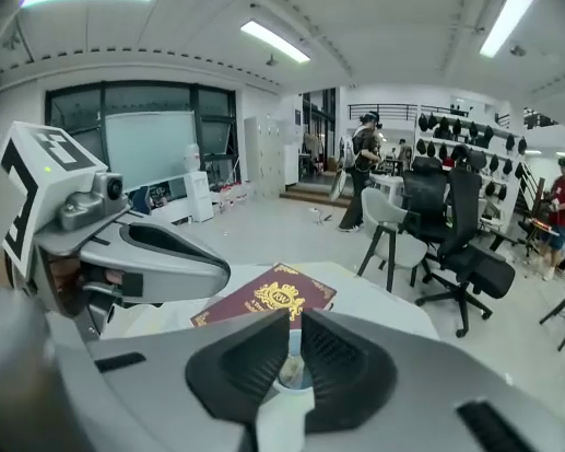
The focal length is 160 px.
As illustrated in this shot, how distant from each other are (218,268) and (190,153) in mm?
2978

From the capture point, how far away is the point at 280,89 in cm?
358.4

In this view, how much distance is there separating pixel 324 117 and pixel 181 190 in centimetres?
478.5

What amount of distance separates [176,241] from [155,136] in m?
3.58

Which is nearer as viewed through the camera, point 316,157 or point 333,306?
point 333,306

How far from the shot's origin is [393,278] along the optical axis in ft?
4.23

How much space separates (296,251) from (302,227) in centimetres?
63.8

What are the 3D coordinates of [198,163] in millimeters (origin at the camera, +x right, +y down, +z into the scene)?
(-1431, -1053, 2575)

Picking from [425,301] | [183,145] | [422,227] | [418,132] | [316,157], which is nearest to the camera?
[425,301]

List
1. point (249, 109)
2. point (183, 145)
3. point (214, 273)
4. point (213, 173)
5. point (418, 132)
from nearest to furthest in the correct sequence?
point (214, 273) → point (418, 132) → point (183, 145) → point (249, 109) → point (213, 173)

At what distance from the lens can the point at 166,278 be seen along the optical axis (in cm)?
8.6

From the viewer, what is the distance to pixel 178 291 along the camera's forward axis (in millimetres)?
94

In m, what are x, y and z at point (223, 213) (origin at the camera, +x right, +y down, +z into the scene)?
(-1.142, -0.235, 3.120)

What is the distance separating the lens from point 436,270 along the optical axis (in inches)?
49.24

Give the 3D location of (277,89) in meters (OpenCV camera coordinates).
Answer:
(-0.192, -3.445, 3.502)

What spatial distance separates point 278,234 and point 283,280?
1939 millimetres

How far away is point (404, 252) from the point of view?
36.13 inches

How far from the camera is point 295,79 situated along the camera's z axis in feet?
10.40

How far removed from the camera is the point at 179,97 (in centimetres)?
251.6

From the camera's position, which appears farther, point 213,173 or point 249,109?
point 213,173

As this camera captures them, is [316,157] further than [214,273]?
Yes

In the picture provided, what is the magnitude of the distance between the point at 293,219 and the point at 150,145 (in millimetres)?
2898

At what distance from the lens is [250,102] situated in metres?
3.21
